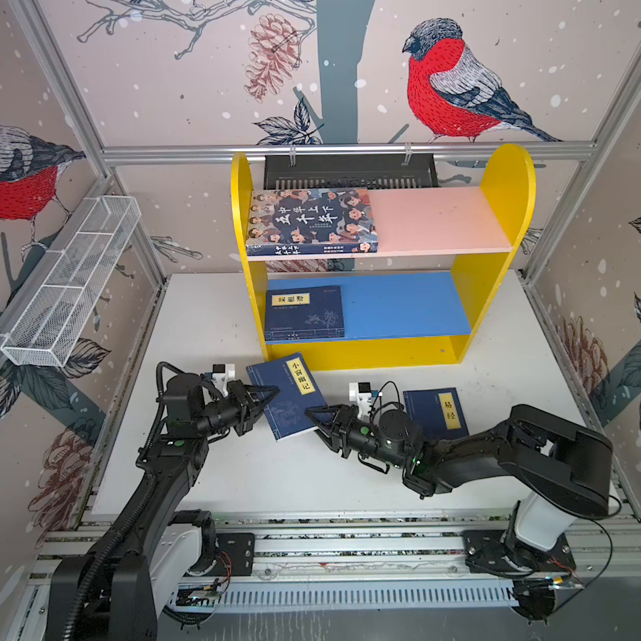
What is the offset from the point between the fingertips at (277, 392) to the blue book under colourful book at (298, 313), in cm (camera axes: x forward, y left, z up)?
12.6, -3.4, 16.1
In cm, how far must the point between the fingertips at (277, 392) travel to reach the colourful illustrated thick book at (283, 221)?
34.5
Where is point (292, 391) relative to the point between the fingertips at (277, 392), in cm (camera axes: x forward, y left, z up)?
0.0, -3.2, 0.1
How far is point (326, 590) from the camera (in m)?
0.712
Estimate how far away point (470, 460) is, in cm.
55.9
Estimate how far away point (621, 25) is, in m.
0.766
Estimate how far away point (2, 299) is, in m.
0.694
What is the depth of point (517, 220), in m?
0.679
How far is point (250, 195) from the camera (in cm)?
77.3
